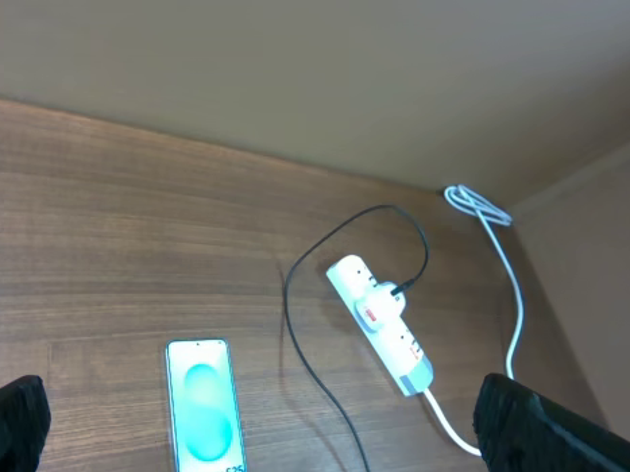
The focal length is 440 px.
- Can you confirm the phone near x=204, y=409 lies to the right of the end effector? (Y/N)
- N
- Is the gripper going to be short of the phone near x=204, y=409 even after moving 30 cm in the direction it points? (Y/N)
- N
